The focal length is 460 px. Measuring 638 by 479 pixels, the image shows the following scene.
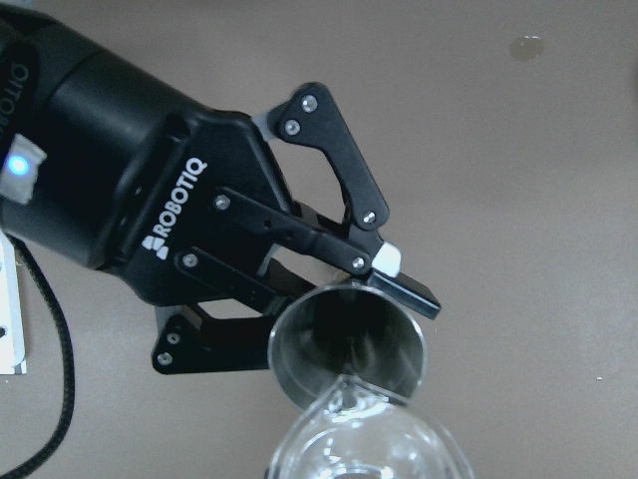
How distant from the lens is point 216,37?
39.6 cm

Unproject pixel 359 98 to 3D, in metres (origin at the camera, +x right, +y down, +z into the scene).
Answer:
(0.033, -0.118, 0.391)

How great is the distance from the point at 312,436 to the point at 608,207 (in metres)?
0.36

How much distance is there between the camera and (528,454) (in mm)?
405

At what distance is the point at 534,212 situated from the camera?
38.7cm

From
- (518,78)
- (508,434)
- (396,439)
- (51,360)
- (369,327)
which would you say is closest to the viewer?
(396,439)

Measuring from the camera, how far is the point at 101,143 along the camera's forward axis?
145 millimetres

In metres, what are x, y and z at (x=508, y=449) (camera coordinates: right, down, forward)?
(0.167, 0.187, 0.406)

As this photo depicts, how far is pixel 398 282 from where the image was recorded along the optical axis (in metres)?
0.19

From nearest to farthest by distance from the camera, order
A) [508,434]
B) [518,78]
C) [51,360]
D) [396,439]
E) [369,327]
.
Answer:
1. [396,439]
2. [369,327]
3. [518,78]
4. [508,434]
5. [51,360]

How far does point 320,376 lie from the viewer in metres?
0.17

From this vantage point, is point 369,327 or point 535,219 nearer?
point 369,327

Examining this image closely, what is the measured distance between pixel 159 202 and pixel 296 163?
244 millimetres

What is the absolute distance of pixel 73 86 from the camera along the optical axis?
0.465ft

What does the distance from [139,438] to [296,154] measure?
0.997ft

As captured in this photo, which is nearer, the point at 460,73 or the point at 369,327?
the point at 369,327

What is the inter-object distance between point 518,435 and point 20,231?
41.1 cm

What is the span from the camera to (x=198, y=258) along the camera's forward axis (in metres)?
0.17

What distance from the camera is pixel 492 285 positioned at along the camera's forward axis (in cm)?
39.5

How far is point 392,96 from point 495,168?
0.11 meters

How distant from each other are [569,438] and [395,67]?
1.161 ft

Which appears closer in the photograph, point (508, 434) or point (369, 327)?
point (369, 327)

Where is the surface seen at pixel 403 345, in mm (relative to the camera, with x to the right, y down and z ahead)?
(30, 39, 167)
